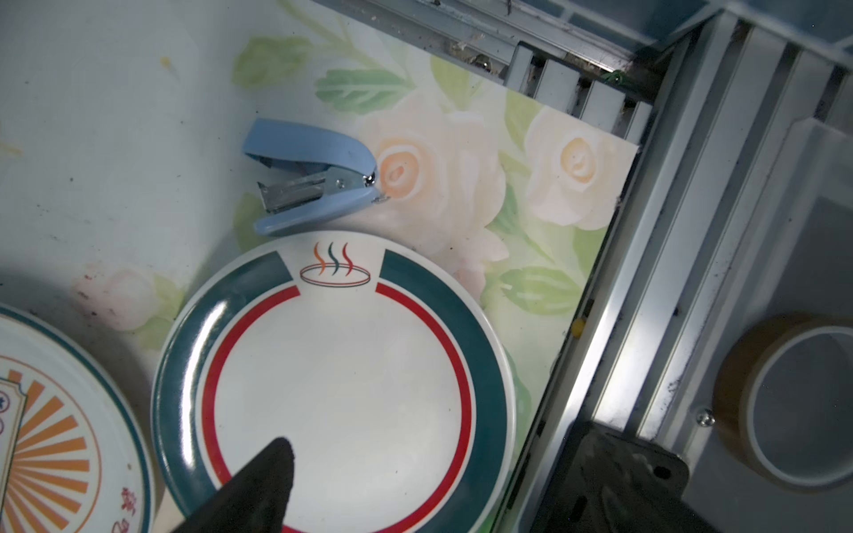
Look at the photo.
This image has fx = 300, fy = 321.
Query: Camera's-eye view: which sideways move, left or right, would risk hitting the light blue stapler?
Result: left
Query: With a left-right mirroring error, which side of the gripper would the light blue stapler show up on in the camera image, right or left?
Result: right
